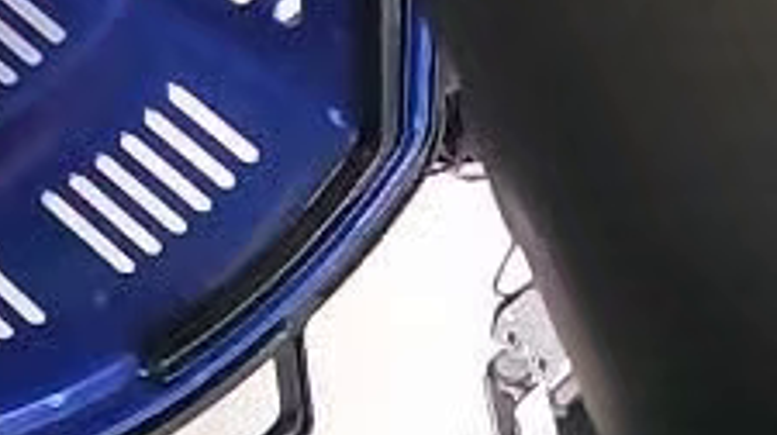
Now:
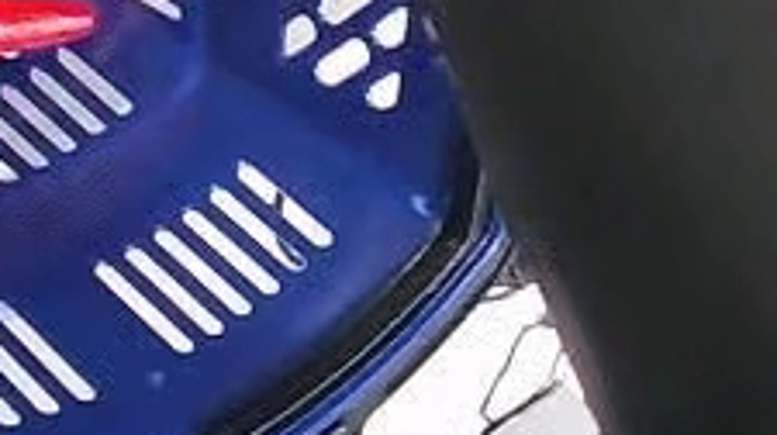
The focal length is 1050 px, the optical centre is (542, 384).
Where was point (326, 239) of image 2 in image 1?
[253, 155]
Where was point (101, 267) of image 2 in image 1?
[47, 195]
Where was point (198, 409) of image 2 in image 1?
[142, 324]
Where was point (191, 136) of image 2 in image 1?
[122, 61]
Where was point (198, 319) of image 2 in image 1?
[138, 240]
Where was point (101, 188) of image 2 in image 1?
[42, 118]
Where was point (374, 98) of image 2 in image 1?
[281, 15]
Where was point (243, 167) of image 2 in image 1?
[172, 88]
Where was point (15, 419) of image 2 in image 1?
out of view
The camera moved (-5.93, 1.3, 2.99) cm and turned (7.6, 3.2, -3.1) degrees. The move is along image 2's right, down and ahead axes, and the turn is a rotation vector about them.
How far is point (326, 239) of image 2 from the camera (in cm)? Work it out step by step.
Same point in image 1: (253, 155)
Lens distortion: small
Corrected for the turn = (253, 155) rotated by (-7.6, -3.2, 3.1) degrees = (205, 278)
Parallax in x = 205 - 326 = -121 px
Pixels from centre = 205 - 542 = -337 px
Depth = (focal length * move right - pixels from centre * move ahead) / parallax = (1050 * (-5.93) - (-337) * 2.99) / (-121) = (-6226.5 - (-1007.63)) / (-121) = -5218.87 / (-121) = 43.1 cm
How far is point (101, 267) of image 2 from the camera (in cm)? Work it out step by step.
Same point in image 1: (47, 195)
Lens distortion: small
Corrected for the turn = (47, 195) rotated by (-7.6, -3.2, 3.1) degrees = (-10, 305)
Parallax in x = -10 - 101 = -111 px
Pixels from centre = -10 - 542 = -552 px
Depth = (focal length * move right - pixels from centre * move ahead) / parallax = (1050 * (-5.93) - (-552) * 2.99) / (-111) = (-6226.5 - (-1650.48)) / (-111) = -4576.02 / (-111) = 41.2 cm
